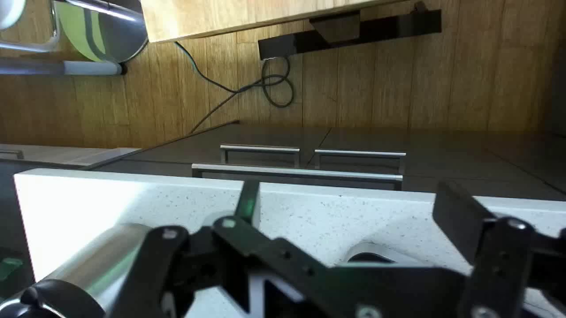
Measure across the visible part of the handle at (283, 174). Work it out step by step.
True span ≈ 32.4 cm
Edges: (192, 169), (401, 182)
Span in pixels = sqrt((401 - 192)^2 + (182 - 169)^2) = 209 px
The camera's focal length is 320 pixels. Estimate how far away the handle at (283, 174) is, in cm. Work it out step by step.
Depth = focal length * true span / span in pixels = 320 * 32.4 / 209 = 49.6 cm
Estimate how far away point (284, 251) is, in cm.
9.4
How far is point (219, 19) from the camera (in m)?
0.611
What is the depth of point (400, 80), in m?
1.238
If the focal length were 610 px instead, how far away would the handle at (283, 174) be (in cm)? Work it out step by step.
Depth = focal length * true span / span in pixels = 610 * 32.4 / 209 = 94.6 cm
